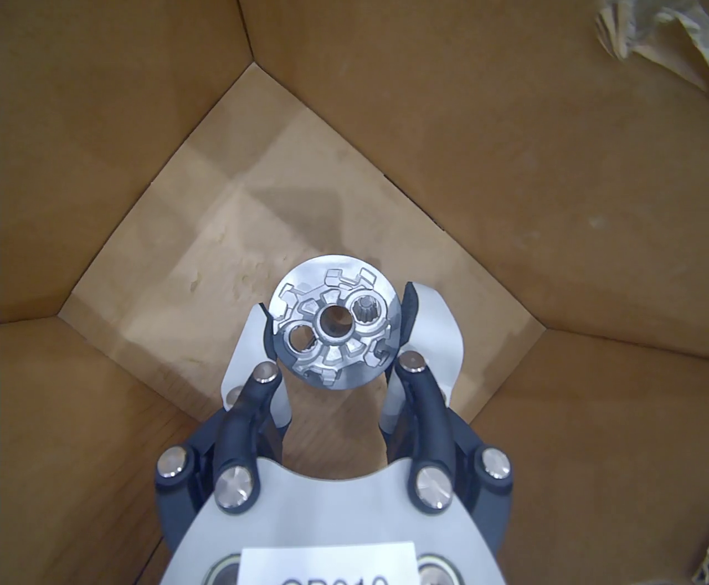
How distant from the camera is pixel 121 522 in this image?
10.8 cm

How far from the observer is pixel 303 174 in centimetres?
18.2

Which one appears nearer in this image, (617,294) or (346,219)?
(617,294)

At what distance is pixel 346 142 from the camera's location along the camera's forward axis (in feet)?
0.600

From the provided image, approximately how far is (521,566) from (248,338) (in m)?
0.170

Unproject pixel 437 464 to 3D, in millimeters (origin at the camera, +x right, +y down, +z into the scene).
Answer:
(19, 40, 61)

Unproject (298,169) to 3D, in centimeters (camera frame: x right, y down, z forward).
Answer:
(-3.8, -8.4, 18.1)

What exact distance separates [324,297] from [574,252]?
0.118m

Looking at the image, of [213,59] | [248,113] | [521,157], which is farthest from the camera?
[248,113]

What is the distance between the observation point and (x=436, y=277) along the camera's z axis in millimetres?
198

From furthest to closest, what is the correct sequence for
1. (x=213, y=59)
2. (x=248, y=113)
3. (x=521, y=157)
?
(x=248, y=113)
(x=213, y=59)
(x=521, y=157)

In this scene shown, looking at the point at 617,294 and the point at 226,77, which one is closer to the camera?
the point at 617,294

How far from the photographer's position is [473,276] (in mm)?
201

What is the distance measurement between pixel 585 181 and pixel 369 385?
0.550 feet

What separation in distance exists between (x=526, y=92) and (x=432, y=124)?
0.046 m

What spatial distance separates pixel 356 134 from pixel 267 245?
93 millimetres

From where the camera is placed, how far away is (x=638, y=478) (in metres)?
0.108

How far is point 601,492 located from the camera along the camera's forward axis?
11.7 cm

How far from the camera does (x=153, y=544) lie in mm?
110

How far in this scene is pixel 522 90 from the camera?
7.8cm

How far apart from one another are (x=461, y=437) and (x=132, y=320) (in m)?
0.205

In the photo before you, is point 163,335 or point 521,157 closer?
point 521,157

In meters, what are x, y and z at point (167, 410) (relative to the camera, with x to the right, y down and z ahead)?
(-0.127, 0.080, 0.177)
